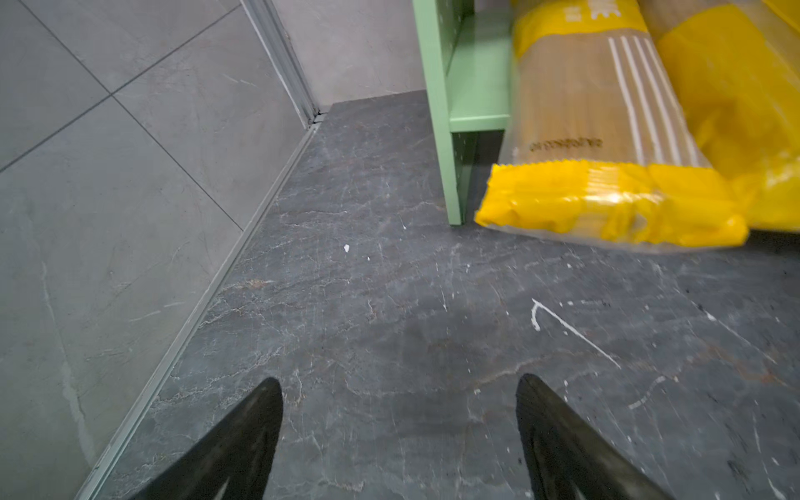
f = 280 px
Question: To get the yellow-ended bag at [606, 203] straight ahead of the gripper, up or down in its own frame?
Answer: Up.

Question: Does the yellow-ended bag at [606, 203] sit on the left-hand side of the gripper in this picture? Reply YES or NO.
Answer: NO.

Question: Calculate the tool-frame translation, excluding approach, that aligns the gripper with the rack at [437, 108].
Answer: Right by 2.7 centimetres, then up by 7.6 centimetres.

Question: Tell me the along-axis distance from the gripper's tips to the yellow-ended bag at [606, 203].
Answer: Around 3.5 centimetres.

